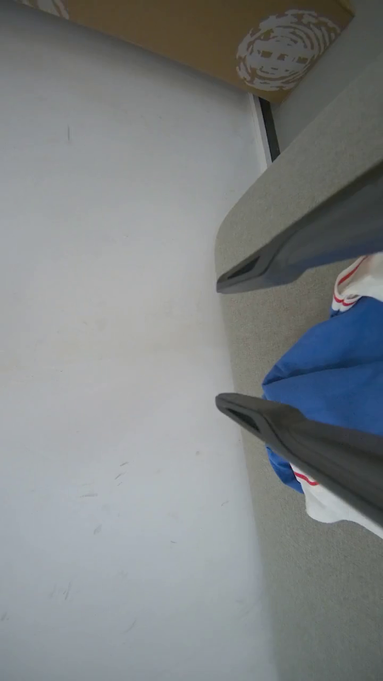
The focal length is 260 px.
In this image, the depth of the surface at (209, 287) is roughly 23.5 inches.
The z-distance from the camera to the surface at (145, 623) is 18.4 inches.
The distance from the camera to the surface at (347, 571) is 10.9 inches.
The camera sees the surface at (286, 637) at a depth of 15.8 inches.
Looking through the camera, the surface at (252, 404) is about 3.7 inches away.
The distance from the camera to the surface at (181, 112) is 24.1 inches.
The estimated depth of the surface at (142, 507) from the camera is 19.2 inches.
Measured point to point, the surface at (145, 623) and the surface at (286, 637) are 9.9 inches apart.
